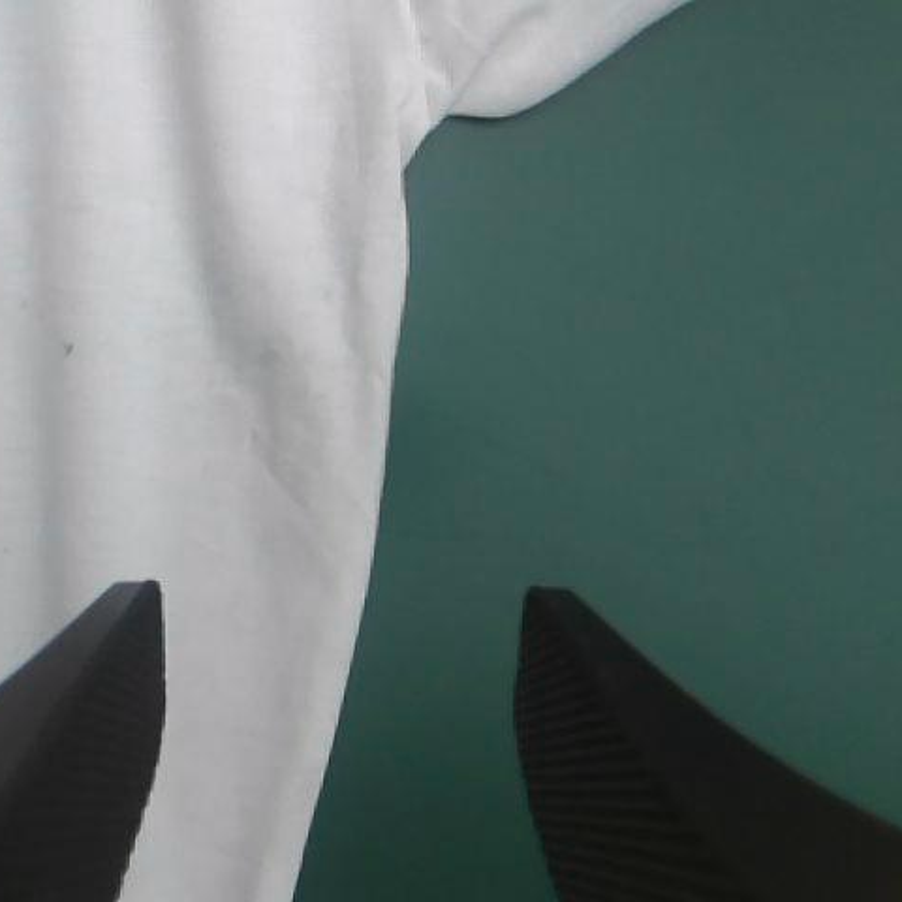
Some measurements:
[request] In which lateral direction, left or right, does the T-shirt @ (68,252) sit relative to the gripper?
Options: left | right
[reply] left
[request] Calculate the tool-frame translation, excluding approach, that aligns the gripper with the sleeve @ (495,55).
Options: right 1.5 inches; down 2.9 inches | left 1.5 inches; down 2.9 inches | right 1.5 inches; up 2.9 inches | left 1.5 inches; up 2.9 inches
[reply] right 1.5 inches; up 2.9 inches
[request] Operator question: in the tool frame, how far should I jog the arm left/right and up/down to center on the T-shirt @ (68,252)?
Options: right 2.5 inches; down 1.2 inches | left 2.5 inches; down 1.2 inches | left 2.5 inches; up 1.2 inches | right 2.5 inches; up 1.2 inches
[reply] left 2.5 inches; up 1.2 inches
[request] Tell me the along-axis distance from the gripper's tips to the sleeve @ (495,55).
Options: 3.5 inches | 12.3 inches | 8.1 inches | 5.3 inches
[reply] 5.3 inches
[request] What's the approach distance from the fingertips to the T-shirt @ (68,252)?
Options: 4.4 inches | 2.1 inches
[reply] 4.4 inches
